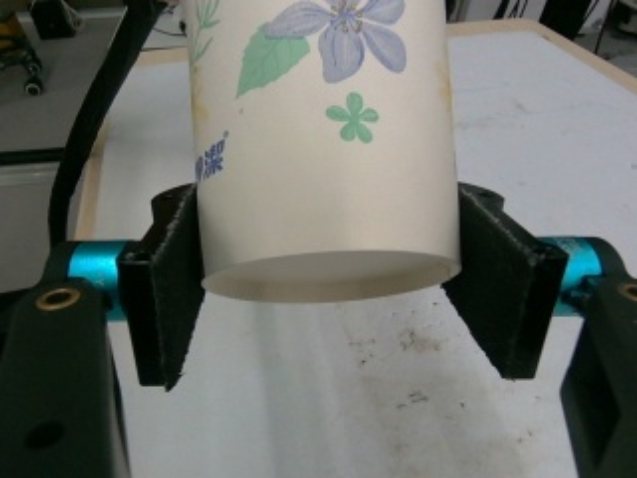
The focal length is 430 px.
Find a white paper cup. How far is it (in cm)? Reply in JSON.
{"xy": [327, 190], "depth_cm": 7.4}
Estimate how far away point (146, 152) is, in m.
0.355
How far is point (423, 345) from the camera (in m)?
0.228
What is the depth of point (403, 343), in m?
0.229
